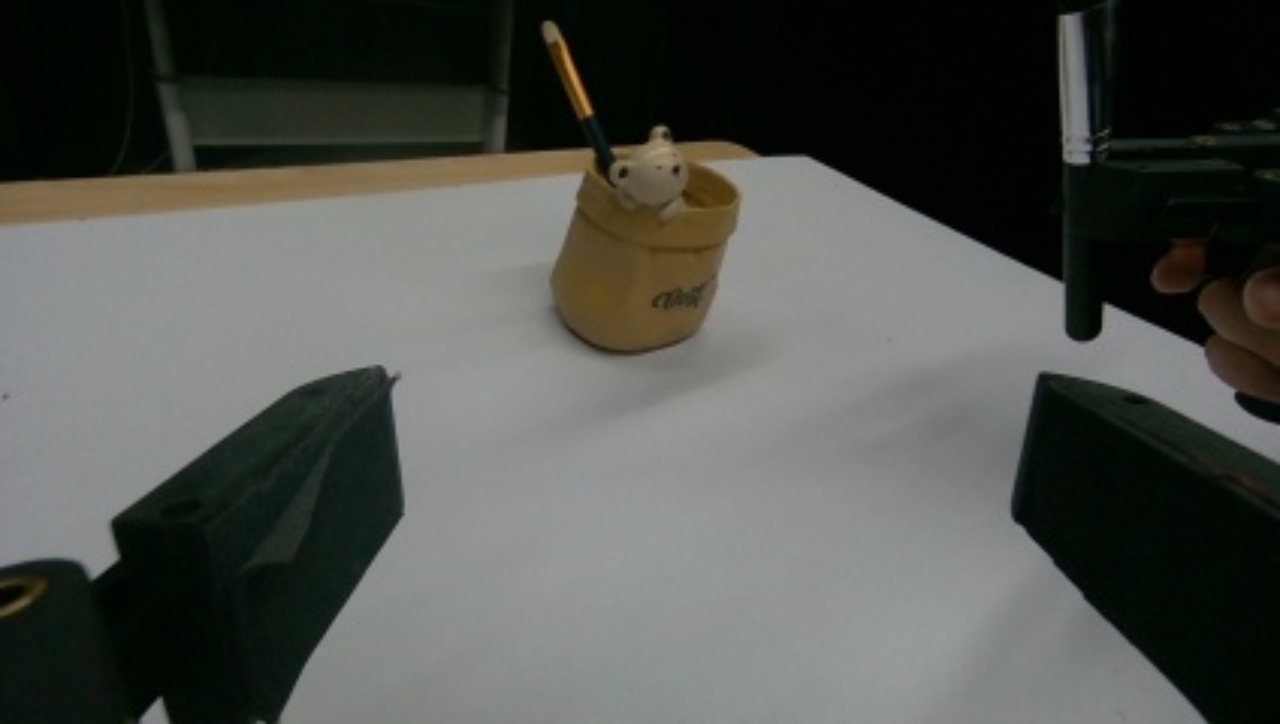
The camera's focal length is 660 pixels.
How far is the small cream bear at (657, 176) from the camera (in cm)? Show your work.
Physical size ≈ 3.1 cm
Endpoints: (626, 206), (681, 155)
Size in the image = √((681 − 626)² + (206 − 155)²) = 75 px
Distance = focal length × physical size / size in the image = 660 × 3.1 / 75 = 27.3 cm
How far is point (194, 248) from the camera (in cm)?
32.4
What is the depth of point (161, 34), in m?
1.270
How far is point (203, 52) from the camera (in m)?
1.370
